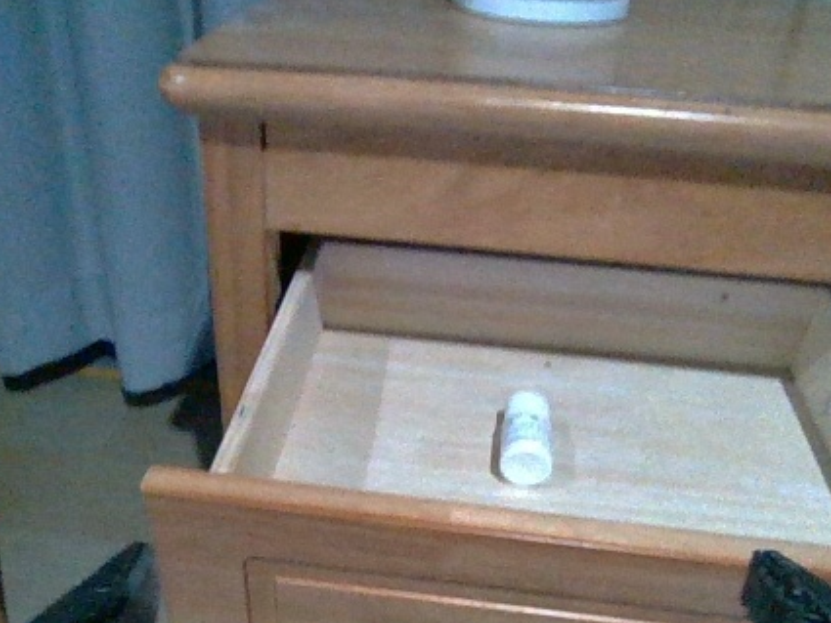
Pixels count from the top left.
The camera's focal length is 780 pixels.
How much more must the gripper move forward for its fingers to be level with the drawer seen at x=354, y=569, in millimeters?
about 151 mm
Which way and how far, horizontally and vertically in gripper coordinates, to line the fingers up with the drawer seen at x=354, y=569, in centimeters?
left 1.8 cm and down 13.1 cm
